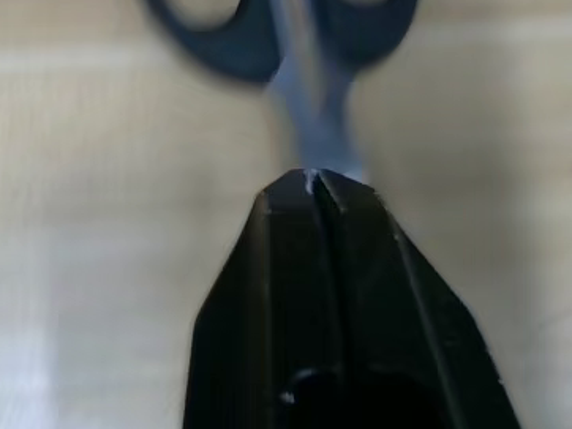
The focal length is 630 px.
the spot at pixel <16, 62> depth from viewpoint - 13 cm.
the spot at pixel <16, 62> to the spot at pixel <538, 149> dist - 12 cm.
the spot at pixel <270, 216> distance to camera - 8 cm.
the spot at pixel <508, 275> depth value - 14 cm.
the spot at pixel <106, 371> to the spot at pixel <146, 120> straight line - 5 cm.
viewer distance to the spot at pixel <146, 120> - 13 cm.
the spot at pixel <538, 149> camera depth - 14 cm.
the spot at pixel <106, 371> depth - 13 cm.
